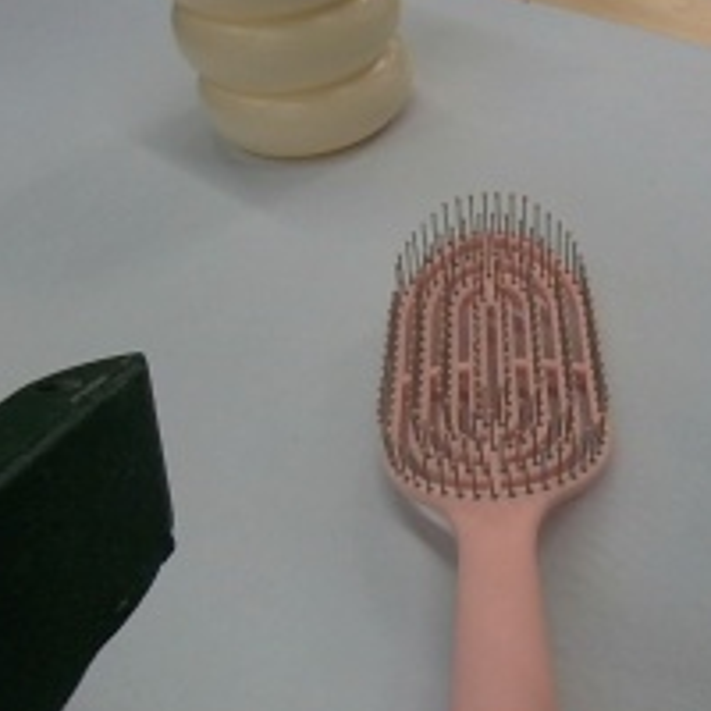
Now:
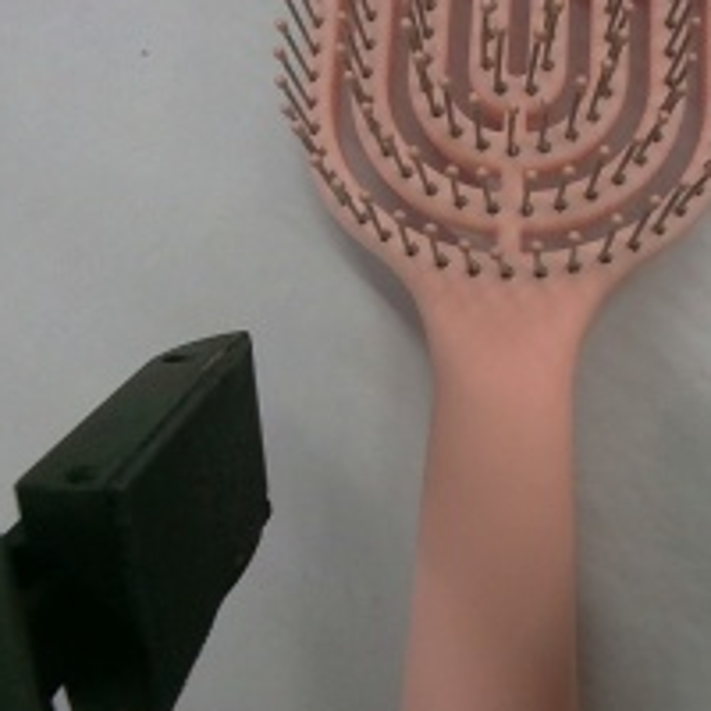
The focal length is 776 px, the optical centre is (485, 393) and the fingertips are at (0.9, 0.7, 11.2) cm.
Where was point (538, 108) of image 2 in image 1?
[506, 433]
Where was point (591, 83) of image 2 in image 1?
[533, 422]
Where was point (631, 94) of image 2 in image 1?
[552, 424]
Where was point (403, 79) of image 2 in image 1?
[436, 425]
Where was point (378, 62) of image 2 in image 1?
[423, 415]
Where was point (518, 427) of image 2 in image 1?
[507, 569]
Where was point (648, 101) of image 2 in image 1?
[561, 426]
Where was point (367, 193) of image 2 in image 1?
[422, 474]
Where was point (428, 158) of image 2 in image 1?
[448, 456]
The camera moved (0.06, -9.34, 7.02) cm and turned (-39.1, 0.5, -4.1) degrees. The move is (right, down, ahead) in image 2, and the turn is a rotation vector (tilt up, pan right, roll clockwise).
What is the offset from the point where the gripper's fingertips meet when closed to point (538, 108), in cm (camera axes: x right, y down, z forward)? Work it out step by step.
In image 1: (506, 433)
Lens distortion: small
Corrected for the turn = (506, 433) rotated by (39.1, -0.5, 4.1) degrees = (522, -172)
Parallax in y = -172 − 108 = -280 px
Pixels from centre = -172 − 393 = -565 px
Depth = (focal length × move down − pixels from centre × move ahead) / parallax = (776 × (-9.34) − (-565) × 7.02) / (-280) = (-7247.84 − (-3966.3)) / (-280) = -3281.54 / (-280) = 11.7 cm
Right of the camera = (x − centre x) × depth / focal length = (538 − 485) × 11.7 / 776 = 0.8 cm
Down from the camera = (y − centre y) × depth / focal length = (108 − 393) × 11.7 / 776 = -4.3 cm
Offset = (right, down, depth) − fingertips = (0.8, -4.3, 11.7) − (0.9, 0.7, 11.2) = (-0.1, -5.0, 0.5) cm
Between the fingers? no
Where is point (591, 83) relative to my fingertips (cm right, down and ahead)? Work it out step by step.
In image 1: (533, 422)
Lens distortion: small
Corrected for the turn = (533, 422) rotated by (39.1, -0.5, 4.1) degrees = (557, -186)
Parallax in y = -186 − 83 = -269 px
Pixels from centre = -186 − 393 = -579 px
Depth = (focal length × move down − pixels from centre × move ahead) / parallax = (776 × (-9.34) − (-579) × 7.02) / (-269) = (-7247.84 − (-4064.58)) / (-269) = -3183.26 / (-269) = 11.8 cm
Right of the camera = (x − centre x) × depth / focal length = (591 − 485) × 11.8 / 776 = 1.6 cm
Down from the camera = (y − centre y) × depth / focal length = (83 − 393) × 11.8 / 776 = -4.7 cm
Offset = (right, down, depth) − fingertips = (1.6, -4.7, 11.8) − (0.9, 0.7, 11.2) = (0.7, -5.4, 0.6) cm
Between the fingers? no
